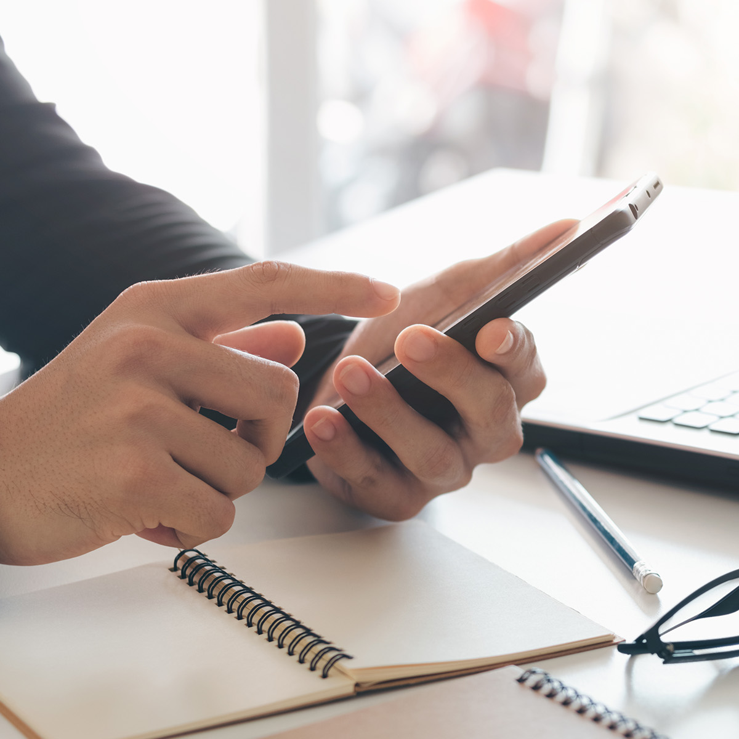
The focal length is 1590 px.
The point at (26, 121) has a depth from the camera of 27.8 inches.
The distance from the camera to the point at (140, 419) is 20.6 inches.
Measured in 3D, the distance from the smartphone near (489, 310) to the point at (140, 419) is 4.9 inches.
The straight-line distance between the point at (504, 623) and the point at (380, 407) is 4.1 inches.
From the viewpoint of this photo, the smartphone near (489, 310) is 22.1 inches away.
